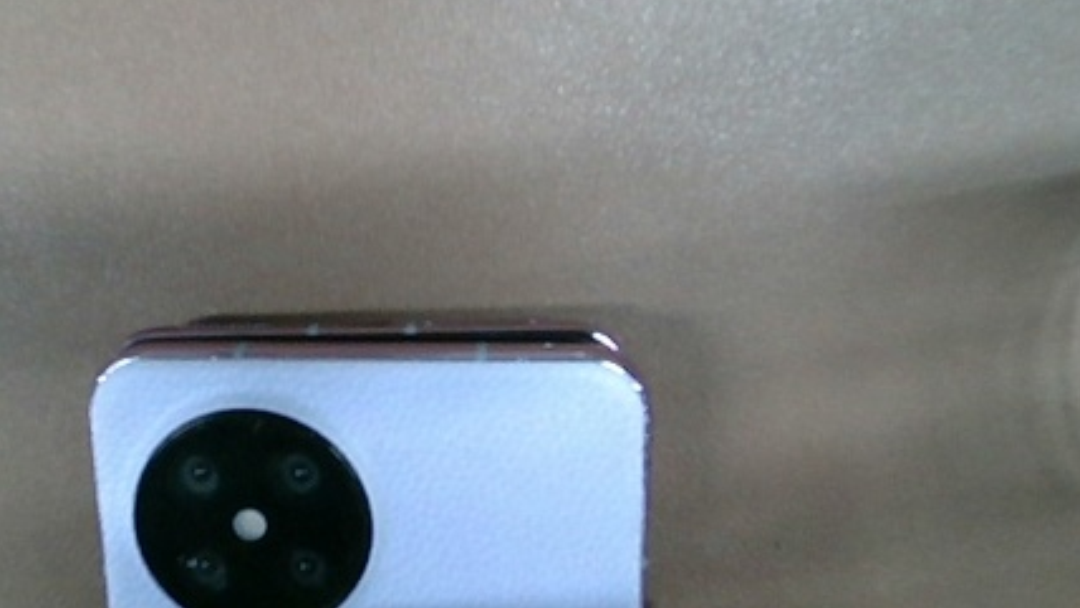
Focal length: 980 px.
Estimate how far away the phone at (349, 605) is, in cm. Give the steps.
Real size: about 7.1 cm
Edges: (109, 605), (642, 605)
Apparent size = 642 - 109 = 533 px
Depth = focal length * real size / apparent size = 980 * 7.1 / 533 = 13.1 cm
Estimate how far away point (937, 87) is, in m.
0.140
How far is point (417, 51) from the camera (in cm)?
14.1
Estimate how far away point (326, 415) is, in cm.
12.3
